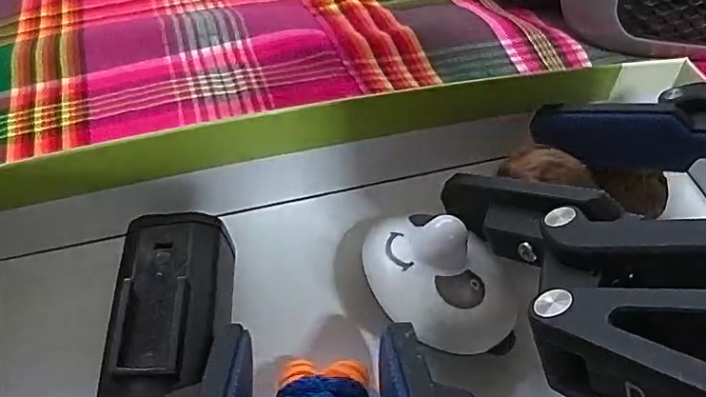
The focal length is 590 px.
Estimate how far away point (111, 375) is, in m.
0.11
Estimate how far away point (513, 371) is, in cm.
13.6
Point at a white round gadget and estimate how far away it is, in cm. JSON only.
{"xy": [433, 277], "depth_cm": 13.5}
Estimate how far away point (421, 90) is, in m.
0.15
